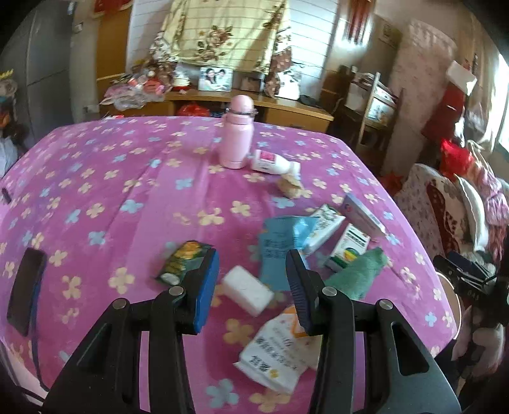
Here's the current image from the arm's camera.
Going from the white block @ (248,290) to the pink bottle @ (237,140), what are the camera-frame left/right, up/down and forward/back distances?
a: left by 0.028 meters; up by 0.238 meters; forward by 0.196 meters
b: right by 0.028 meters; up by 0.238 meters; forward by 0.196 meters
c: right by 0.028 meters; down by 0.238 meters; forward by 0.196 meters
d: left by 0.028 meters; down by 0.238 meters; forward by 0.196 meters

a: left by 0.028 meters; up by 0.238 meters; forward by 0.196 meters

Relative to the green snack wrapper @ (183,260), where is the white printed bag @ (280,350) along the camera's left/right, up/down and forward/back axes?
a: right by 0.123 meters; up by 0.092 meters; back by 0.064 meters
b: left by 0.123 meters; down by 0.092 meters; back by 0.064 meters
c: right by 0.123 meters; down by 0.092 meters; back by 0.064 meters
d: left by 0.123 meters; up by 0.092 meters; back by 0.064 meters

c: right by 0.123 meters; down by 0.092 meters; back by 0.064 meters

So if the pink bottle @ (237,140) were to go to where the milk carton @ (323,229) is, what's that move in the camera's left/right, up/down and forward/back?
a: right by 0.147 meters; down by 0.181 meters; back by 0.101 meters
b: left by 0.147 meters; down by 0.181 meters; back by 0.101 meters
c: left by 0.147 meters; up by 0.181 meters; back by 0.101 meters
d: right by 0.147 meters; up by 0.181 meters; back by 0.101 meters

a: right by 0.147 meters; down by 0.181 meters; back by 0.101 meters

Which side of the white pill bottle @ (273,164) is the green snack wrapper on in the image, left or right?
a: left
b: right

a: left

